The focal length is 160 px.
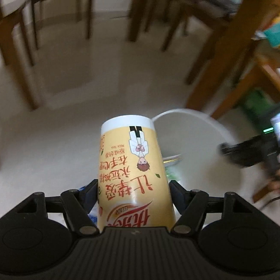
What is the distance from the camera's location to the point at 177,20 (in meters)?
0.770

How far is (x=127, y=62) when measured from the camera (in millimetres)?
795

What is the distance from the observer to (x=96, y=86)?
26.04 inches

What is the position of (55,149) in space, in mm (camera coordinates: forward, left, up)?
(493, 291, -30)

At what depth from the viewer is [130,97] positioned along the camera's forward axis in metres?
0.672

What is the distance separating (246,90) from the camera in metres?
0.463

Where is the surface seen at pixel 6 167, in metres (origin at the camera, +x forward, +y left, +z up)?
(0.411, 0.477, -0.091)

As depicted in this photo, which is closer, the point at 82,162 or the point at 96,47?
the point at 82,162

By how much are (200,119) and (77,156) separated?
0.397m

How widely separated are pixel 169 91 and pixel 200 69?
23.1cm

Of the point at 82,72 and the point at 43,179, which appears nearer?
the point at 43,179

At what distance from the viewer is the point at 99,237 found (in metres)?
0.053

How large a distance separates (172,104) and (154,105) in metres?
0.088

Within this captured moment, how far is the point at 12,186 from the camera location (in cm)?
39.0

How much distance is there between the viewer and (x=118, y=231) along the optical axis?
0.191 feet

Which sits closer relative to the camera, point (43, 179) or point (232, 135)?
point (43, 179)

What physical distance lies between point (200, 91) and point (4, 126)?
0.807 m

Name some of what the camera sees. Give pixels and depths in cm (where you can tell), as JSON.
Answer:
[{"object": "yellow paper milk-tea cup", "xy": [130, 170]}, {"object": "white bin", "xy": [199, 120], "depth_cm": 33.9}, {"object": "blue wrapper", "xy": [92, 213]}]
